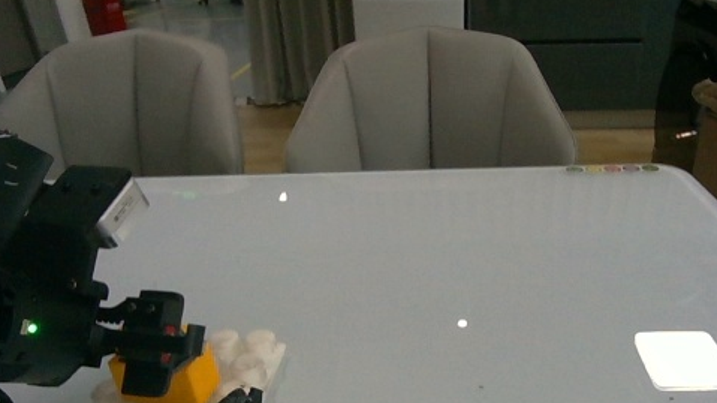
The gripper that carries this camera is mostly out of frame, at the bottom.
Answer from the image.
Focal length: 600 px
What distance is the yellow block located at (195, 381) from the robot's fingertips? [cm]
37.1 cm
